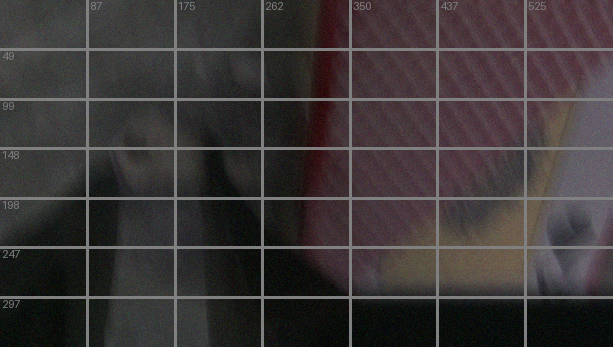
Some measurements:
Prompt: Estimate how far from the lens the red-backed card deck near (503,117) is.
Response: 129 mm.

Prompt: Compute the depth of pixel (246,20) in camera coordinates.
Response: 131 mm.

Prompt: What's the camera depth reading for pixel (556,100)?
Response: 128 mm.

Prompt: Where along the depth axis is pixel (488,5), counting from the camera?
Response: 115 mm.

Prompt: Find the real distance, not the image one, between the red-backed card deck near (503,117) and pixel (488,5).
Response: 23 mm.

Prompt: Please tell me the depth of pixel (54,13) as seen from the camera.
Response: 123 mm.

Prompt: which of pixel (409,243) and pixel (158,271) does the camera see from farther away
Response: Pixel (158,271).

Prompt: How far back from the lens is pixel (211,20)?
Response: 130 mm.

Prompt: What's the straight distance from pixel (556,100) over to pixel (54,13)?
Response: 95 mm.

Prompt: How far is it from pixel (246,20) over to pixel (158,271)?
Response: 70 mm.

